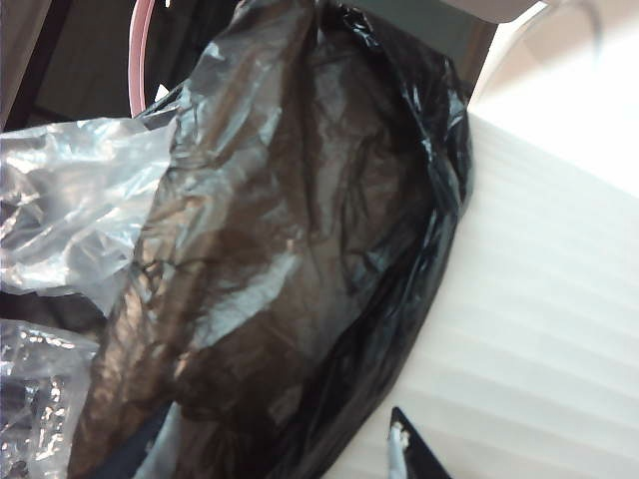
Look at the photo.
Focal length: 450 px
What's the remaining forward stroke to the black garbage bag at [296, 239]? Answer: Roughly 2.5 centimeters
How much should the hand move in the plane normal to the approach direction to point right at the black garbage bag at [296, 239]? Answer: Right 0.2 centimeters, then up 2.8 centimeters
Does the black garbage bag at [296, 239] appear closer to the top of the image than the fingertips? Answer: Yes
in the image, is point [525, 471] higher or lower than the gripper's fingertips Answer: Lower
